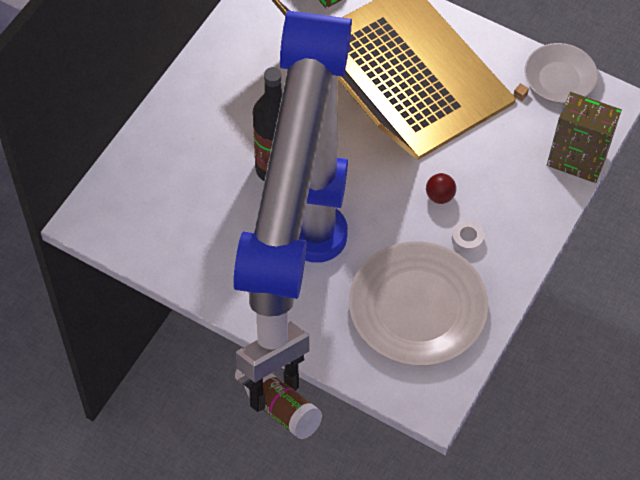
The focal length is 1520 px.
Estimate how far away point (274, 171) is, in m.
2.21
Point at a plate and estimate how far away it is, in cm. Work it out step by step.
Location: (418, 303)
Edges: (349, 303), (487, 303)
Apparent size = 487 - 349 = 138 px
True size ≈ 24.9 cm
Depth = focal length · true size / apparent size = 1520 · 24.9 / 138 = 274.3 cm
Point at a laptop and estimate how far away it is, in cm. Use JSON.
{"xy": [417, 75], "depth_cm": 299.6}
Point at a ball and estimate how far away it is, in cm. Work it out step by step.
Location: (441, 188)
Edges: (426, 188), (456, 188)
Apparent size = 456 - 426 = 30 px
True size ≈ 5.6 cm
Depth = focal length · true size / apparent size = 1520 · 5.6 / 30 = 283.7 cm
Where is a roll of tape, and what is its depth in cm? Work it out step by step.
Location: (465, 244)
Edges: (452, 236), (483, 236)
Apparent size = 483 - 452 = 31 px
True size ≈ 5.7 cm
Depth = focal length · true size / apparent size = 1520 · 5.7 / 31 = 279.5 cm
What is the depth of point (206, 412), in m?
3.60
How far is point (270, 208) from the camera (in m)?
2.21
